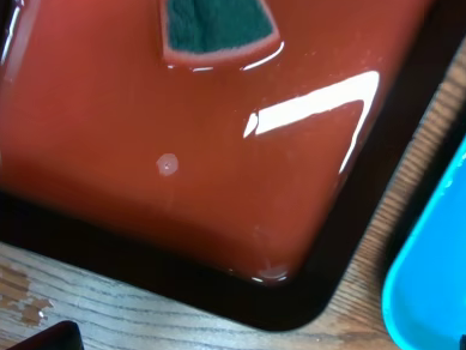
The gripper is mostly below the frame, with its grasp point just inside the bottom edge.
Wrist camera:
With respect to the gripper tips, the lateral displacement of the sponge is 2.1 centimetres to the left.
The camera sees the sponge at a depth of 15.8 centimetres.
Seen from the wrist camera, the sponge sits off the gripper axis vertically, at 6.9 centimetres up.
